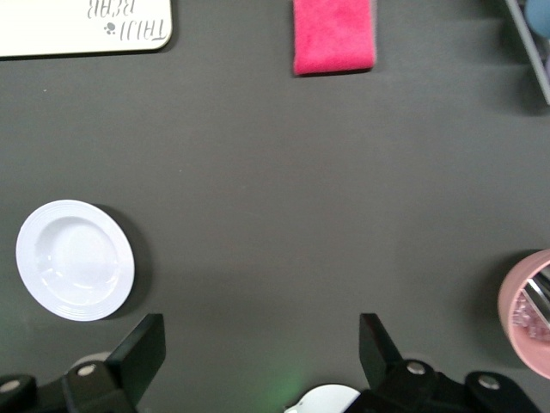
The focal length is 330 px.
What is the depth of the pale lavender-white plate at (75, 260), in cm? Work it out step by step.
Actual size ≈ 22.1 cm
Opposite edges: (40, 208), (110, 313)
Size in the image = √((110 − 40)² + (313 − 208)²) = 126 px
Depth = focal length × actual size / size in the image = 330 × 22.1 / 126 = 57.9 cm
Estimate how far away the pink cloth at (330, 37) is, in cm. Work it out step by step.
Actual size ≈ 11.7 cm
Opposite edges: (294, 37), (375, 37)
Size in the image = 375 − 294 = 81 px
Depth = focal length × actual size / size in the image = 330 × 11.7 / 81 = 47.7 cm
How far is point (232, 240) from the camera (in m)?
0.572
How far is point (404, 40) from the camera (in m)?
0.492
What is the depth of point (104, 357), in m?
0.641
